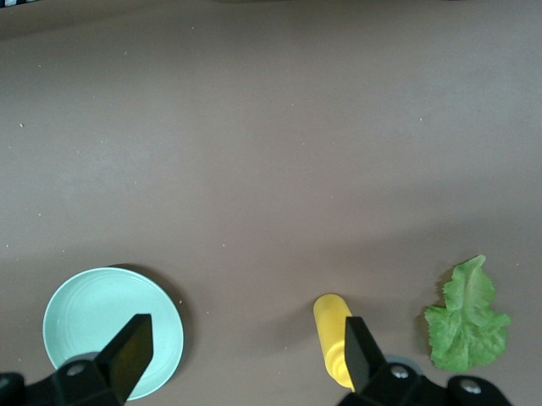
To set a cup at the far left of the pair in the image, next to which object should it go, the green lettuce leaf or the yellow squeeze bottle at 332,310? Answer: the yellow squeeze bottle
Which way would a fan aimed from the green lettuce leaf at the yellow squeeze bottle at 332,310 push the air, left or right as seen by the camera? Answer: left
